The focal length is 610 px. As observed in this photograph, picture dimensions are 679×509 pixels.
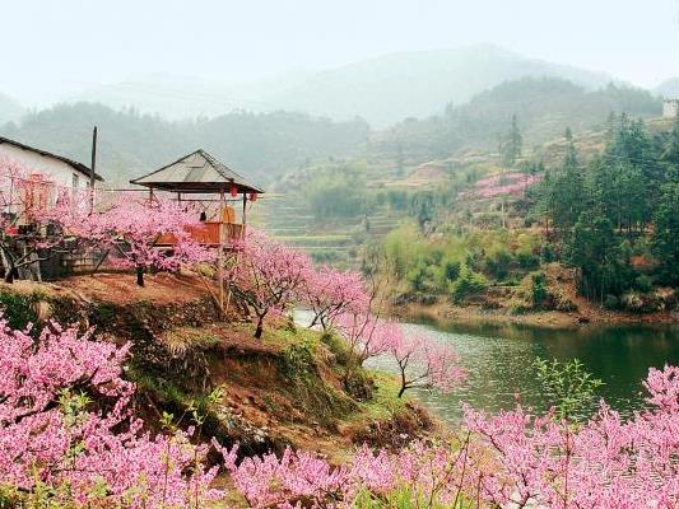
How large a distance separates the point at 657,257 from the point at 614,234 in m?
6.12

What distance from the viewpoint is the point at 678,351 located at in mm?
48445

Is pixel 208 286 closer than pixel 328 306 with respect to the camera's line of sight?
Yes

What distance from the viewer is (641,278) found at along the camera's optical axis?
224 feet

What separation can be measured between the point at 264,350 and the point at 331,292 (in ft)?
40.5

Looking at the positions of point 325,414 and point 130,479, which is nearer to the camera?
point 130,479

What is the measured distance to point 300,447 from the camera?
56.1 feet

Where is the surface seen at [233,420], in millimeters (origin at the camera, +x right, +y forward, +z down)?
(-2856, 16352, 4491)

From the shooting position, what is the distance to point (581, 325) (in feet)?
215

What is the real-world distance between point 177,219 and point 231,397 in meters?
7.17

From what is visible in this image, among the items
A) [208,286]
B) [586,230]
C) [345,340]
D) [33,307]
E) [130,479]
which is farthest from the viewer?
[586,230]

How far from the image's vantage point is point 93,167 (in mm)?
33512

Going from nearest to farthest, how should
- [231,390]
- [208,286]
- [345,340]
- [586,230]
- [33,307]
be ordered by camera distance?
[33,307], [231,390], [208,286], [345,340], [586,230]

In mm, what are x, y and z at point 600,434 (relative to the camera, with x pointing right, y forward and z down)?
(5519, 12771, 3811)

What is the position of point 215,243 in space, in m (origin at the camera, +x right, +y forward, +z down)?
(-4.57, 22.37, -0.40)

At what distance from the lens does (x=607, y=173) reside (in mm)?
77768

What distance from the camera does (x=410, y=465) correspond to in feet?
32.6

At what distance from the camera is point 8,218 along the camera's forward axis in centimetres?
1924

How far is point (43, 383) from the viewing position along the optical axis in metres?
6.98

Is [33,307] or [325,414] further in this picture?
[325,414]

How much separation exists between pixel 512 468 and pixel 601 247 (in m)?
68.1

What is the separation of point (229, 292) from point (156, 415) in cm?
833

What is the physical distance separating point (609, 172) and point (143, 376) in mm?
76490
